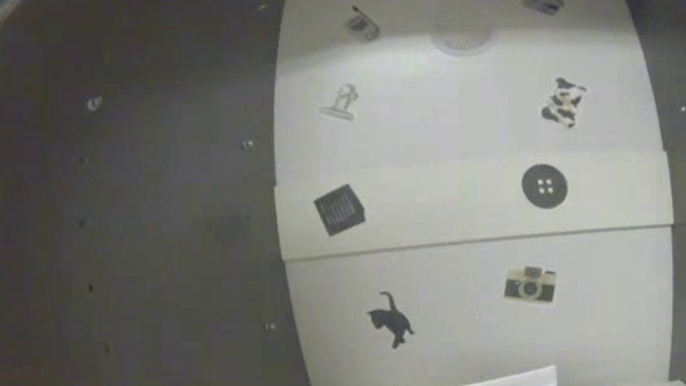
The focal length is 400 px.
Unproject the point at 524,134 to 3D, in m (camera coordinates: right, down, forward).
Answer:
(0.148, -0.063, 0.319)

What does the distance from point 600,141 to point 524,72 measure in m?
0.10

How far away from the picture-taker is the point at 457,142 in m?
0.33

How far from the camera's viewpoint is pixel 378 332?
12.85 inches

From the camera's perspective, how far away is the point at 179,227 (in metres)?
0.23

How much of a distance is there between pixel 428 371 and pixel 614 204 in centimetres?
23.3

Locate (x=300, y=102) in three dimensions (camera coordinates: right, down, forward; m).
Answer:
(-0.045, -0.100, 0.382)

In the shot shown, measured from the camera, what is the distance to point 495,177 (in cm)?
31.9

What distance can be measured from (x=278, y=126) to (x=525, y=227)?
24.8 centimetres

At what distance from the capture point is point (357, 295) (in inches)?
13.26

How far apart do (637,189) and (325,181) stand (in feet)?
0.89

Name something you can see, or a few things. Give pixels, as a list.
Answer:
- cabinet (108, 235)

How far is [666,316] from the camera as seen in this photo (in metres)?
0.25

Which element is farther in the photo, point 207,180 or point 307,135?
point 307,135

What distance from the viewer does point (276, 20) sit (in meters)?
0.39

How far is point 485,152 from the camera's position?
32.6cm

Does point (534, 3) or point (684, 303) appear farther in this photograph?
point (534, 3)
